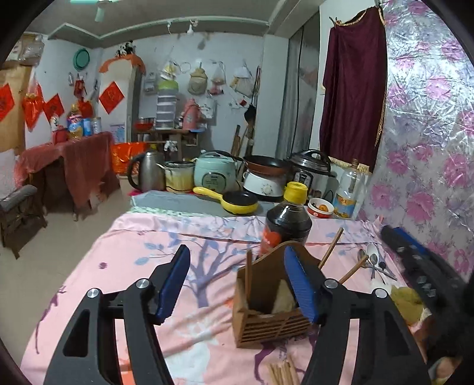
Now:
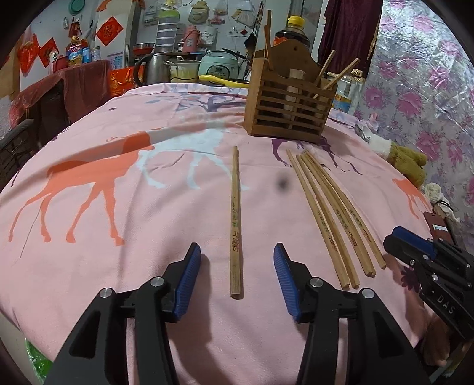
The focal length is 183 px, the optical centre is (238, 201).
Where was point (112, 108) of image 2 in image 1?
[102, 263]
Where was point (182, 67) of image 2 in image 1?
[177, 173]
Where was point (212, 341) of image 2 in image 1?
out of view
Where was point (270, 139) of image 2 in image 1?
[254, 354]
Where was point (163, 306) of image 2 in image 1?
on the gripper
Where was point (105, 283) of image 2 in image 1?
out of view
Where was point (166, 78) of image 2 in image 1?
[162, 182]
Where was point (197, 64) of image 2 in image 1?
[192, 168]
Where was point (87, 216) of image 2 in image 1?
out of view
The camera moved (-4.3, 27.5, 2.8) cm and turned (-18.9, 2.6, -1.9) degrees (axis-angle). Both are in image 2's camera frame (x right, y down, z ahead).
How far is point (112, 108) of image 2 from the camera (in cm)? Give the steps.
In image 1: (102, 263)
Lens distortion: too large to triangulate
Depth ≈ 34.8 cm
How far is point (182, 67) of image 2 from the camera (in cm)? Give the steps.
In image 1: (177, 173)
Lens distortion: too large to triangulate
Depth ≈ 72.8 cm
